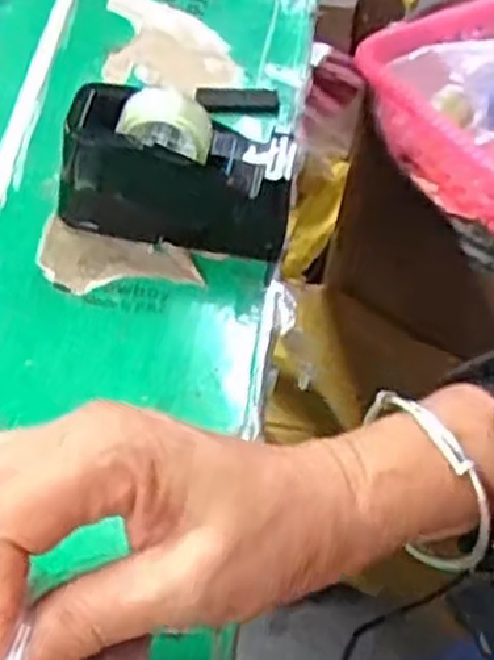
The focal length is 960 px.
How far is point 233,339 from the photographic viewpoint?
0.46 meters

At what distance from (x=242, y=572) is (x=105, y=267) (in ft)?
0.73

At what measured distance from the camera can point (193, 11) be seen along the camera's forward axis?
588 mm

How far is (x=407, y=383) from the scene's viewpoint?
84.4 cm

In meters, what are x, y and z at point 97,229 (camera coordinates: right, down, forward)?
(-0.076, -0.051, 0.488)

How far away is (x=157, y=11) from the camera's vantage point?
0.58m

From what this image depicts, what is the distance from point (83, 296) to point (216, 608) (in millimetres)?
214

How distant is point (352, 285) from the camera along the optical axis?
0.86m

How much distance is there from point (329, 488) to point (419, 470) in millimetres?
35

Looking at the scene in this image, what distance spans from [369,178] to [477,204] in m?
0.09

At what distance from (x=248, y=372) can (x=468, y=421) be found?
0.14m

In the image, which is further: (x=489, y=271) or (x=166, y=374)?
(x=489, y=271)

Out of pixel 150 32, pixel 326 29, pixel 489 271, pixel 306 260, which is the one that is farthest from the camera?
pixel 326 29

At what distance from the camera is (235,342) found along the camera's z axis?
46.0 cm

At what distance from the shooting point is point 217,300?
1.548 feet

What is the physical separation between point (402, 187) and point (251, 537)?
504 millimetres

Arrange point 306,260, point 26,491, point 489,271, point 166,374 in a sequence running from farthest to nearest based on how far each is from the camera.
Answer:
point 306,260 → point 489,271 → point 166,374 → point 26,491

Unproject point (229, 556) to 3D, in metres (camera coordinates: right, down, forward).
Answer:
(-0.005, 0.067, 0.289)

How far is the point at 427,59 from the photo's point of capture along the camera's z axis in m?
0.80

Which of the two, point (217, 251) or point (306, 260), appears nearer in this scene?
point (217, 251)

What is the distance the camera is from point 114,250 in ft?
1.58

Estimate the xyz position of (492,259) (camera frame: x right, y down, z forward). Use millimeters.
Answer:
(184, -53, 732)
